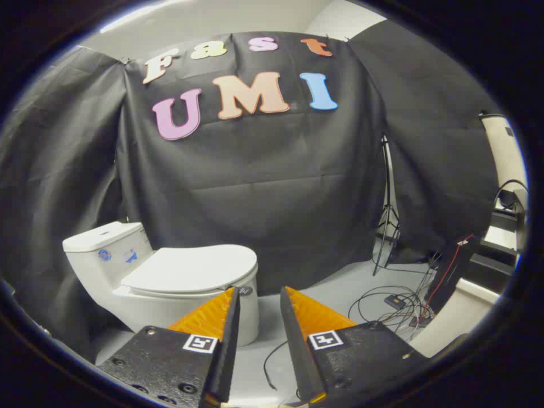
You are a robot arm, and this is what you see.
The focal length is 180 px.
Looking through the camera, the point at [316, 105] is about 79.5 centimetres away.
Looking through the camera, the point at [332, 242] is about 93.5 centimetres away.
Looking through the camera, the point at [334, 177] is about 85.8 centimetres away.
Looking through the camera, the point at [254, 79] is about 74.8 centimetres away.
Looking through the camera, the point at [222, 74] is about 72.8 centimetres away.
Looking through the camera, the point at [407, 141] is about 76.5 centimetres away.
